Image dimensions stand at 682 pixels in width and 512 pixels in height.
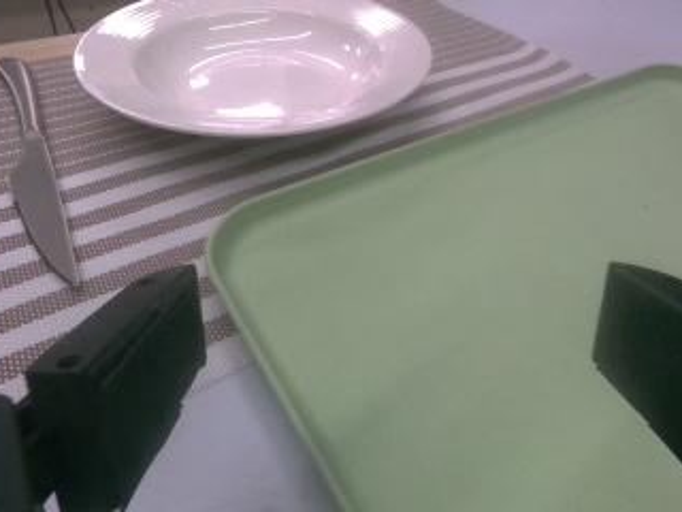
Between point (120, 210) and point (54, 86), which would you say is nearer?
point (120, 210)

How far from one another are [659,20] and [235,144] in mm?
442

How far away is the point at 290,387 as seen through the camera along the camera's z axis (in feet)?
0.538

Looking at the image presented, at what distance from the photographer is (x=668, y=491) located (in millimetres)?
145

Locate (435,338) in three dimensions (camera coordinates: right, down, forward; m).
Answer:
(0.037, 0.032, 0.181)

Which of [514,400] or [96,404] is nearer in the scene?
[96,404]

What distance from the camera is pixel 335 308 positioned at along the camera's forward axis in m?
0.189

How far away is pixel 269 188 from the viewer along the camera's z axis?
0.240 m

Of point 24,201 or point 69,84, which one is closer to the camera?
point 24,201

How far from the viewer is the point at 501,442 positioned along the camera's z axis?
15.4cm

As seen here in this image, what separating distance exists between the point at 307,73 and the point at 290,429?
242 millimetres

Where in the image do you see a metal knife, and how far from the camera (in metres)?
(39, 193), 0.227 metres

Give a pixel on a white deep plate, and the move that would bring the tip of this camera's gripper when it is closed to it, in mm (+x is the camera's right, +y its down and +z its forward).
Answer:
(254,65), offset (-73, -140, 210)

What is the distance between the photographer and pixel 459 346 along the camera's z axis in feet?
0.586

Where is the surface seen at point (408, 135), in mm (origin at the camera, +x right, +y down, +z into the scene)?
(41, -73, 279)

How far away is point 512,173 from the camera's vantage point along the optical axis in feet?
0.833

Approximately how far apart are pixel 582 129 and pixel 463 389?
20.9 centimetres

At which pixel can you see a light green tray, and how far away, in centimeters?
(497, 246), 21.6 centimeters

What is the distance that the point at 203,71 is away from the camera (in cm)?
30.9

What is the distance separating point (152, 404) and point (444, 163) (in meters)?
0.216
